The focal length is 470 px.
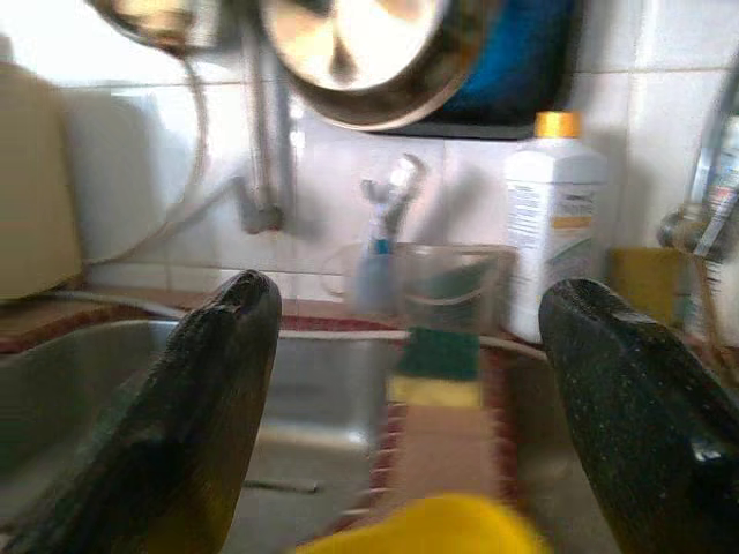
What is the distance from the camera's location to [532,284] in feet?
1.521

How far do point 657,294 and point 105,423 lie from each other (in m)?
0.559

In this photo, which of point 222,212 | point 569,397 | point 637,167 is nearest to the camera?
point 569,397

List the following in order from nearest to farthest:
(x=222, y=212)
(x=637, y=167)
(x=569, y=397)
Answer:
(x=569, y=397)
(x=637, y=167)
(x=222, y=212)

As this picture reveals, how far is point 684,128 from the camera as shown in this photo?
488mm

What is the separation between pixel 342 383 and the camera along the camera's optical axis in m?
0.531

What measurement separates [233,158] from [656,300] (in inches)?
20.58

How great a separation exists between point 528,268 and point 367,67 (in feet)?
0.849

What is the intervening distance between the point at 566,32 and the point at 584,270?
23.3cm

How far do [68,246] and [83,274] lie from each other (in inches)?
2.35

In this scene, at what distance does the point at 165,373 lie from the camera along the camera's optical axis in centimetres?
6.3

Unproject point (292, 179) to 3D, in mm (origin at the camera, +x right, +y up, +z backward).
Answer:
(-97, 114, -587)

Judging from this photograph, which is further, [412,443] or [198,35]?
[198,35]

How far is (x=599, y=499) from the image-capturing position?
0.079 m

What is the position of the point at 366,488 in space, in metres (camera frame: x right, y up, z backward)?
(-0.002, -0.130, -0.275)

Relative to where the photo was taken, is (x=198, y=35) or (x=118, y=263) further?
(x=118, y=263)

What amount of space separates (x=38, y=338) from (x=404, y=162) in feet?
1.431

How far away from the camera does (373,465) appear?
0.966 ft

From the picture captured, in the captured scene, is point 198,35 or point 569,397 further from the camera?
point 198,35

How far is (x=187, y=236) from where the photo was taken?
631 millimetres

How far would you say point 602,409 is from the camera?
76 mm

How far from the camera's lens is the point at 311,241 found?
60.1cm

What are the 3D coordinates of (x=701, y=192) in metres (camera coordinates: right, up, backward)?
(0.340, 0.080, -0.475)
